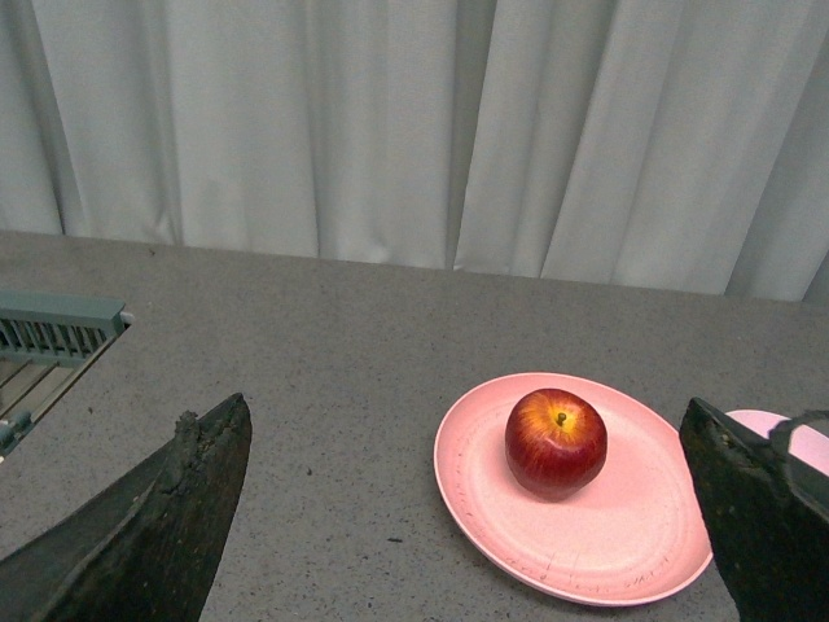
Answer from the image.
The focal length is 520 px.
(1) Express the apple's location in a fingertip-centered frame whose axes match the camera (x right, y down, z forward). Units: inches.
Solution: (3.9, 2.7, 11.4)
